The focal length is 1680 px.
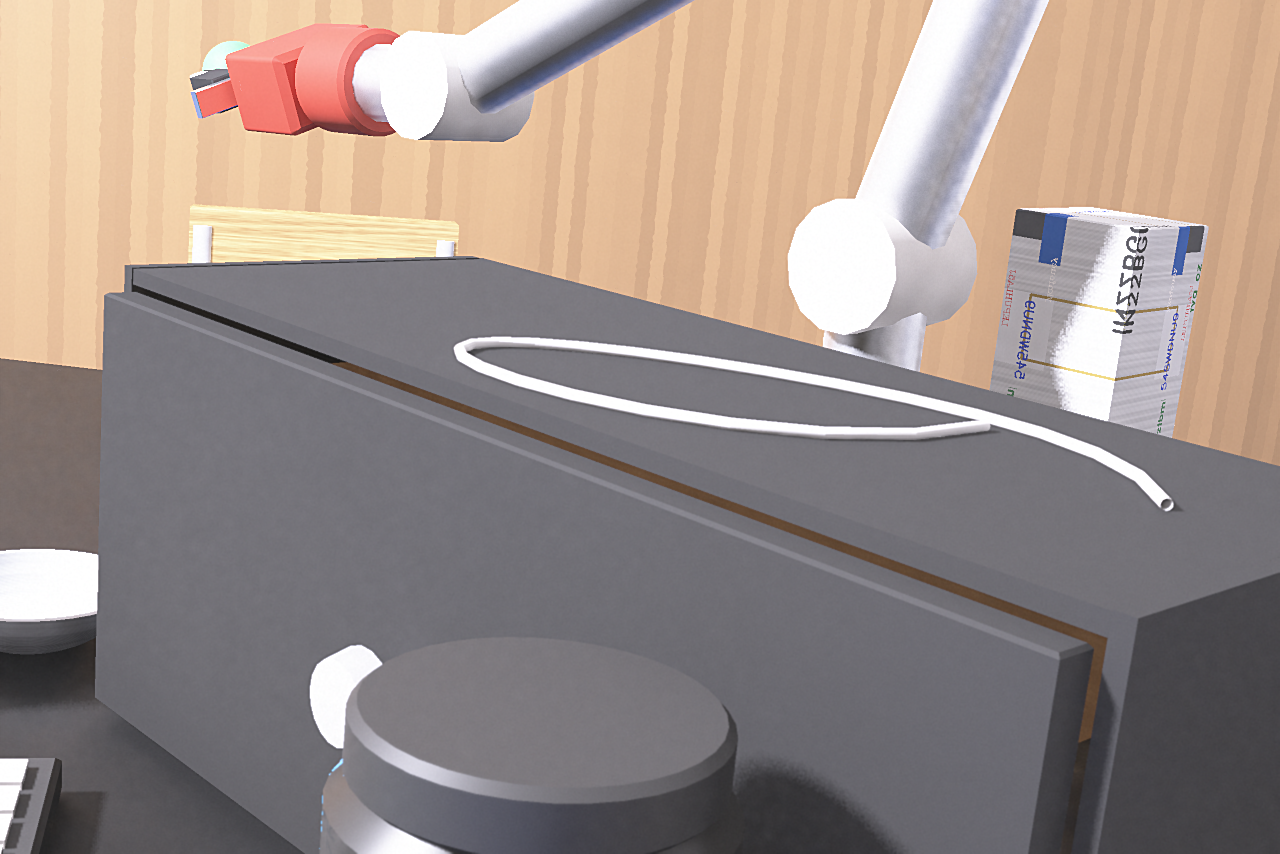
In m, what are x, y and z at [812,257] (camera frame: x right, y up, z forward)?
(0.080, 0.078, 0.775)

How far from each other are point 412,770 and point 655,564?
0.360 ft

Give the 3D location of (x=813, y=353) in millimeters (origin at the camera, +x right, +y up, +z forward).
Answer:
(57, 24, 554)

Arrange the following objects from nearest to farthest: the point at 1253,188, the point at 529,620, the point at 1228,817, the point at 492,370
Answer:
the point at 1228,817 → the point at 529,620 → the point at 492,370 → the point at 1253,188

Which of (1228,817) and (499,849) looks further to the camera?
(1228,817)

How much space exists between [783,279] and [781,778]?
139.16 inches

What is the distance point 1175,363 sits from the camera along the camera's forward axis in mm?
834

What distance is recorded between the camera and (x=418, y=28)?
3.527 metres

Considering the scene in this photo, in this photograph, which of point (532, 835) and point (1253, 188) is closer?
point (532, 835)

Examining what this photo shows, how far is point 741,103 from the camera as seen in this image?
3.737 m

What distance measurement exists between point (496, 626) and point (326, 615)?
8.0 centimetres

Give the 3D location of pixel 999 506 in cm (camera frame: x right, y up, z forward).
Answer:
(8.2, -1.8, 38.5)

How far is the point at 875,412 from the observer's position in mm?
472

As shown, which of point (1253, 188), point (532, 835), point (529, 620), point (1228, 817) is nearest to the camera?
point (532, 835)

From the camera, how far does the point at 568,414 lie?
433 millimetres

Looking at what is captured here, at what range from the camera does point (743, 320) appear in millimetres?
3865

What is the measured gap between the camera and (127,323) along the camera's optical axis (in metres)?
0.568

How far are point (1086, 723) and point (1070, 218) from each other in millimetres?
363

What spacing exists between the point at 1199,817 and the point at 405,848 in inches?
6.66

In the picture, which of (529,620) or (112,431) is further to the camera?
(112,431)

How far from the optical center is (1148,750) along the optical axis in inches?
12.96

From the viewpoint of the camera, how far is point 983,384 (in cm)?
405.7

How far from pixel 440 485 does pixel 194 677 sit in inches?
6.25
